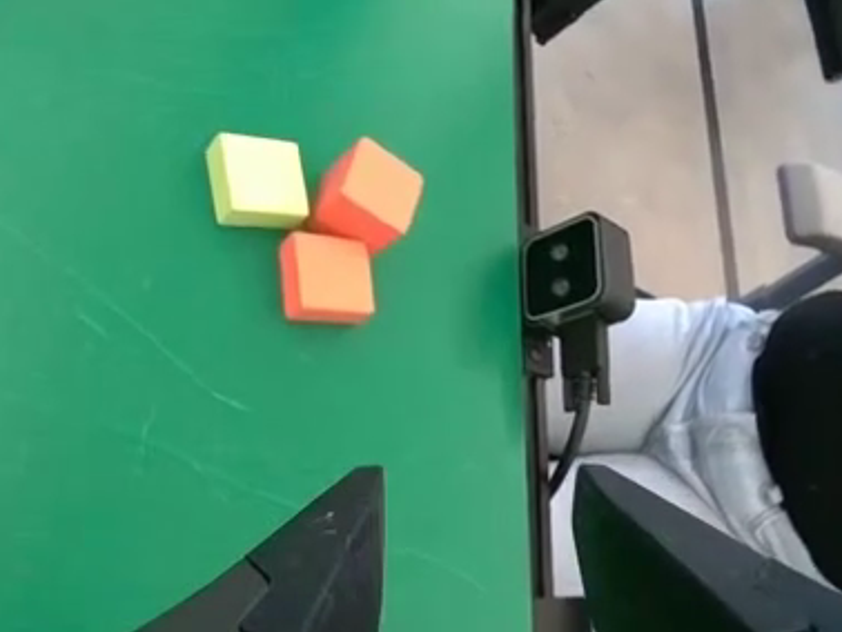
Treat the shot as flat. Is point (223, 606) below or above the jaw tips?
In the shot, point (223, 606) is below the jaw tips.

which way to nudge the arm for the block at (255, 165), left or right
That's left.

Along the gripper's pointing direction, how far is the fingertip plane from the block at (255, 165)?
16.4 cm from the fingertips.

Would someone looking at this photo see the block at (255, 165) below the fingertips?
No.

